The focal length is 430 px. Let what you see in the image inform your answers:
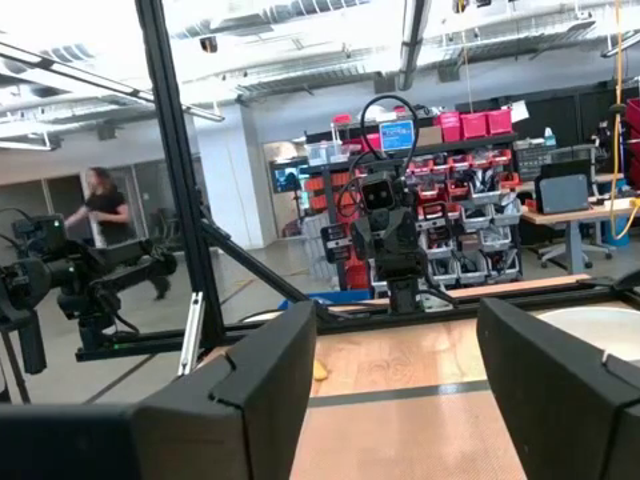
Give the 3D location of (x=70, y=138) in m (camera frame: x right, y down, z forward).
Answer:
(-2.852, -1.168, 5.166)

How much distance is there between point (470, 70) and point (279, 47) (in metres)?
2.10

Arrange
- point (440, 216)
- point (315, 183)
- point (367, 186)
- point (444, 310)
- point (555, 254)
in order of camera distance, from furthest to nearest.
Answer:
point (555, 254)
point (315, 183)
point (440, 216)
point (444, 310)
point (367, 186)

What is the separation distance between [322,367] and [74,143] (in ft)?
17.97

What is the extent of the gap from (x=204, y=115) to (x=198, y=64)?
2.642 ft

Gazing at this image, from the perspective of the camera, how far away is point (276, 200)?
5.49 m

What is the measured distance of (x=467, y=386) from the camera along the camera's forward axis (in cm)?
51.7

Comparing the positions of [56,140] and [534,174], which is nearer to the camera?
[534,174]

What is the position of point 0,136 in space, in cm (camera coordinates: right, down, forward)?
(-350.5, -113.8, 502.1)

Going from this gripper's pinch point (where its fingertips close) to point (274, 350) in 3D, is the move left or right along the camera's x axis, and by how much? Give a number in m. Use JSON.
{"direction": "left", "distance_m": 0.027}

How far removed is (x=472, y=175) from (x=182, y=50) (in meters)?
3.46

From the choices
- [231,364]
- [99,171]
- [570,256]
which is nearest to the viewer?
[231,364]

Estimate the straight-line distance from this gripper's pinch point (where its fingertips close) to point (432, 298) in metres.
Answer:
0.73

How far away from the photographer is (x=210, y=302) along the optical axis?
0.81 meters

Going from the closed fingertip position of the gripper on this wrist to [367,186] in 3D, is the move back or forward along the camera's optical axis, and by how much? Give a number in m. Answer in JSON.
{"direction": "forward", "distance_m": 0.505}

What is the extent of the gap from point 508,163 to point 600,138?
2.44 m

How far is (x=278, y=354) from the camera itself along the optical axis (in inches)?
2.93

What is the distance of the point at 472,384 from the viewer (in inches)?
20.41

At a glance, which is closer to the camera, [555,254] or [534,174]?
[534,174]

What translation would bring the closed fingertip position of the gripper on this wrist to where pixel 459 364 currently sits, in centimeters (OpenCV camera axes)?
(17.2, 15.1, 46.8)

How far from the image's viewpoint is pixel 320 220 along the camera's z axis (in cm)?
294.1

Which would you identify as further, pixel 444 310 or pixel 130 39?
pixel 130 39

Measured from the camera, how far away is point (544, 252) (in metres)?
3.77

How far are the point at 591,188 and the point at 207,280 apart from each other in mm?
2210

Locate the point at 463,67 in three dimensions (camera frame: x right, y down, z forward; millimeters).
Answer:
(1600, -1925, 4706)

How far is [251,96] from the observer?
208.50 inches

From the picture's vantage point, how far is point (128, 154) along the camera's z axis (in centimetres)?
509.5
